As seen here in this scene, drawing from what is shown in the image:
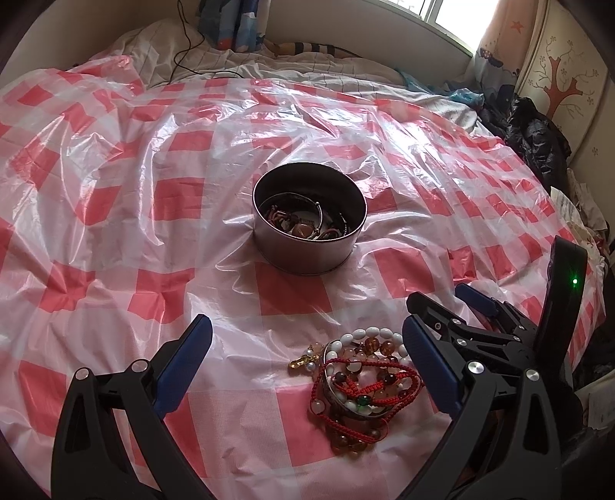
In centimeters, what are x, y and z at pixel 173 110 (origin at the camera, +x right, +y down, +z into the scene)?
(-21.8, -22.9, 29.6)

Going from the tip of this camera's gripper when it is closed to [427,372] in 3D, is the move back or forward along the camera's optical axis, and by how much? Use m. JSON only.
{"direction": "back", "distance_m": 0.053}

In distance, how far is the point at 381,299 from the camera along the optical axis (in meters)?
0.190

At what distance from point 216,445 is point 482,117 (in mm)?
1339

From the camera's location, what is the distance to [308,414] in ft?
0.392

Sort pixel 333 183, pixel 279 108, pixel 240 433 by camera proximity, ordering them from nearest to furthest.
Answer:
1. pixel 240 433
2. pixel 333 183
3. pixel 279 108

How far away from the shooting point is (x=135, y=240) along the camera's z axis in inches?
6.82

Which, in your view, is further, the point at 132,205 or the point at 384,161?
the point at 384,161

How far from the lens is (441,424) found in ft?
0.389

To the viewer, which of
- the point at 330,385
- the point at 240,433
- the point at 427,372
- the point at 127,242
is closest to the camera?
the point at 427,372

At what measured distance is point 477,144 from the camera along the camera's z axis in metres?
0.598

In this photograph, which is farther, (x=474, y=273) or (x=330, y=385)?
(x=474, y=273)

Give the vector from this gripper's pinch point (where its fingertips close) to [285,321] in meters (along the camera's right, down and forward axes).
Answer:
(-0.014, 0.016, 0.035)

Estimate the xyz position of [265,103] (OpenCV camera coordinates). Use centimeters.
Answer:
(-8.2, -29.7, 40.9)

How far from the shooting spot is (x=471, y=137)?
616 mm

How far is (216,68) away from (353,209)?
68.5cm

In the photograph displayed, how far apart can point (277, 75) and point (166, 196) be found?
22.75 inches

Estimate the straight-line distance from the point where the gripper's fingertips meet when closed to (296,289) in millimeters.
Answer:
57

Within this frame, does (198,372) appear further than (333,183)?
No

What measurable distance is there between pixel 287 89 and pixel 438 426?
65.3 centimetres

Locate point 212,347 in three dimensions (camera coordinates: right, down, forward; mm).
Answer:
(-58, 61, 132)

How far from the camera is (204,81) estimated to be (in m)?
0.440

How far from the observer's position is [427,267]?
0.703 feet

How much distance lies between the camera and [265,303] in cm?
17.0

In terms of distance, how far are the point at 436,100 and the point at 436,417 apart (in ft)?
3.263

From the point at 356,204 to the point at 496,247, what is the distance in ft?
0.868

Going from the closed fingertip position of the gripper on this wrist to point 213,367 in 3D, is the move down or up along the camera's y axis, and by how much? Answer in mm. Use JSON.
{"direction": "down", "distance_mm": 36}
